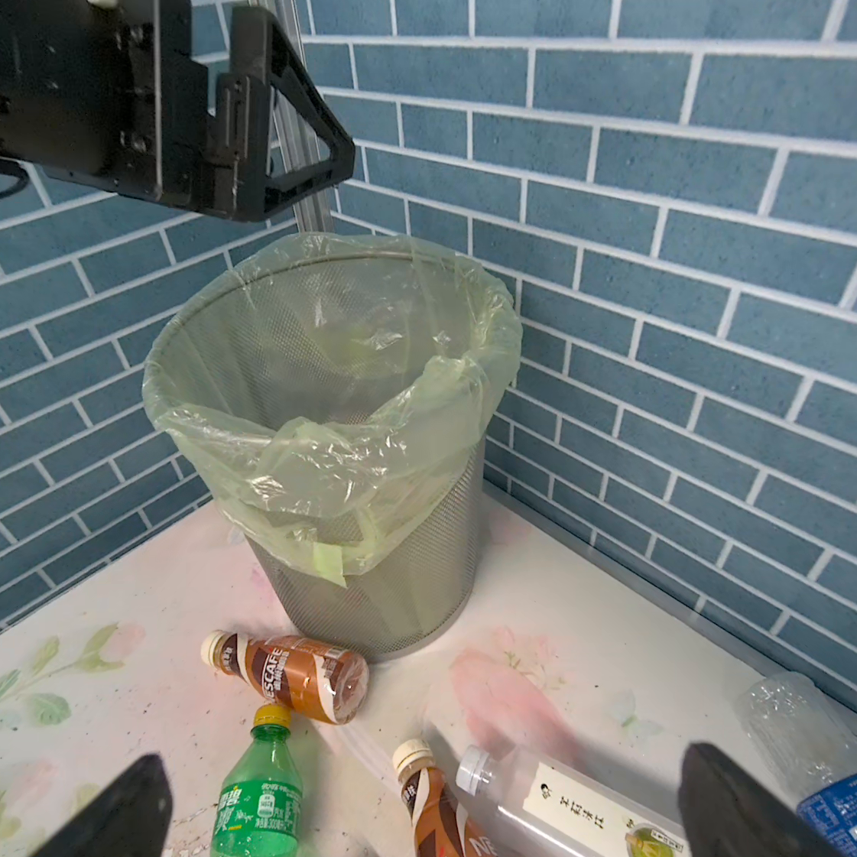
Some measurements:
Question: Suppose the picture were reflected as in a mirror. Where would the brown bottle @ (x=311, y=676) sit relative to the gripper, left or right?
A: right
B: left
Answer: A

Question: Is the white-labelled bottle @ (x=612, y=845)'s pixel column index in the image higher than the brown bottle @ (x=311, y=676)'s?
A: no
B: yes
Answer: B

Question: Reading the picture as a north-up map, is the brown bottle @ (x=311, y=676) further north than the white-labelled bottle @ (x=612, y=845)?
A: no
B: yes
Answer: B

